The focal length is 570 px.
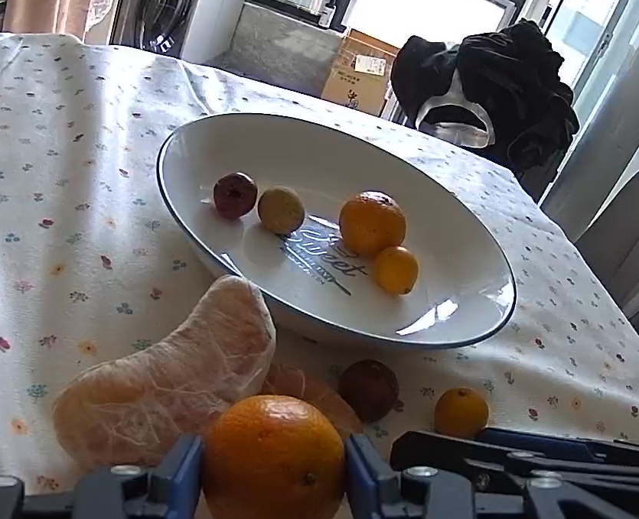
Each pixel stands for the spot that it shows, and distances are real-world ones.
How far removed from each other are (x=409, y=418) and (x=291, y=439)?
143 millimetres

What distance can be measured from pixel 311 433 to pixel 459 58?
1.273 m

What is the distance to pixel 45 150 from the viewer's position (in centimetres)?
31.8

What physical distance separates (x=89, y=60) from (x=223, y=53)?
2.510 metres

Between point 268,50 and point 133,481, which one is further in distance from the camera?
point 268,50

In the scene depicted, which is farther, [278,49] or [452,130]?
[278,49]

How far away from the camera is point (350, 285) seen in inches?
12.29

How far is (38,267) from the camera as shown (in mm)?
242

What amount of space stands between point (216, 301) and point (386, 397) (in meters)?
0.086

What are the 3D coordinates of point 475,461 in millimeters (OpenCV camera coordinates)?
(46, 58, 154)

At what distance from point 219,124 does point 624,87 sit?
121.4 centimetres

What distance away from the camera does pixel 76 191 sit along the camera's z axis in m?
0.287

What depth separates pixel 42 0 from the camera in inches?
41.39

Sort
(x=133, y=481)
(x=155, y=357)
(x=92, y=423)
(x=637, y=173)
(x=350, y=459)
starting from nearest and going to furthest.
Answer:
(x=133, y=481) → (x=350, y=459) → (x=92, y=423) → (x=155, y=357) → (x=637, y=173)

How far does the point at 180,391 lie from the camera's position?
0.186 m

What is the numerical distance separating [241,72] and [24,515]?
3.014 m

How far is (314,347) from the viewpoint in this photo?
266 mm

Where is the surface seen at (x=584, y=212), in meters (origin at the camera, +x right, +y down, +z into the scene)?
(0.673, -0.131, 1.335)

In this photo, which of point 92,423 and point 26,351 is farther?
point 26,351

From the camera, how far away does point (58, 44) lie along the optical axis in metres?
0.459

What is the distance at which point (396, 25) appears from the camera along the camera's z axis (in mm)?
2786

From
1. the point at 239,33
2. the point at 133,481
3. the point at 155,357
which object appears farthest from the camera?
the point at 239,33

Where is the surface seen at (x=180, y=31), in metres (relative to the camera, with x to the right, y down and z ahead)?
(-0.514, -0.880, 2.008)
